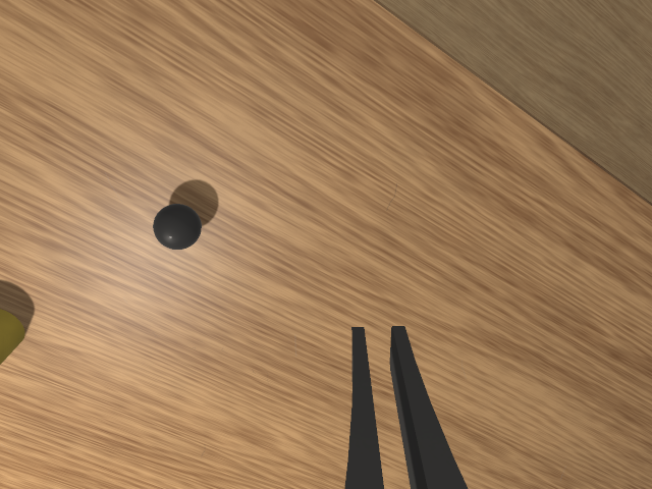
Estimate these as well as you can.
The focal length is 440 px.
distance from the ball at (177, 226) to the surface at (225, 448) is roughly 324 mm
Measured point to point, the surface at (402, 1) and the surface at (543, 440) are 1001 mm apart.
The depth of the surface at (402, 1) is 1081 mm.
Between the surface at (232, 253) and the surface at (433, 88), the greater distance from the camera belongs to the surface at (232, 253).
